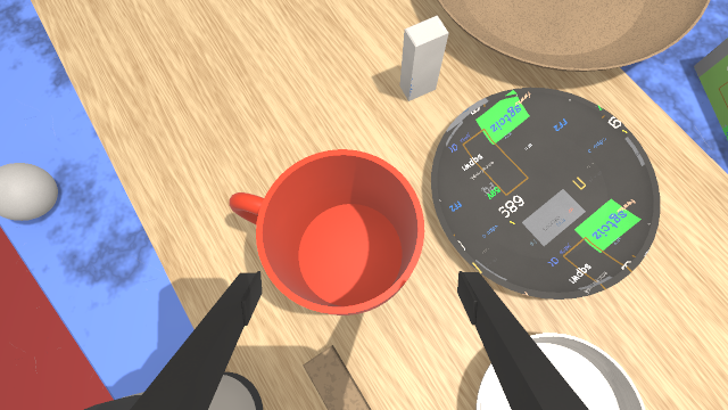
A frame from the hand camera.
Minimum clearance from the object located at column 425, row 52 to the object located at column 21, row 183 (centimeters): 26 centimetres
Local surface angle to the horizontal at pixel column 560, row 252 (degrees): 2°
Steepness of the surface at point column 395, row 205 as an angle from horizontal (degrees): 87°
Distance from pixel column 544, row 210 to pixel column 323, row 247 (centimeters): 15 centimetres
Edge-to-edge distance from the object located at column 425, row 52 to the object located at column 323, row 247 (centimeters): 8 centimetres
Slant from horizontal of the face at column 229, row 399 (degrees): 90°
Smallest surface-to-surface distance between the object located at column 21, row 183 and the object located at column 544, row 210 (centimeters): 26 centimetres
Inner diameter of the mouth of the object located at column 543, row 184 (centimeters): 14 centimetres
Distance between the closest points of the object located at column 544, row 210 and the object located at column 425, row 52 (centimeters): 3 centimetres
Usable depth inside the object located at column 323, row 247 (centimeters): 7 centimetres
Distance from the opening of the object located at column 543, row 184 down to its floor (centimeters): 1 centimetre
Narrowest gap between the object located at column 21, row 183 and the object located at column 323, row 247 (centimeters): 14 centimetres
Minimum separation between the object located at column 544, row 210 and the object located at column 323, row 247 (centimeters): 2 centimetres
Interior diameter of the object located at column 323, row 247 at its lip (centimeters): 8 centimetres
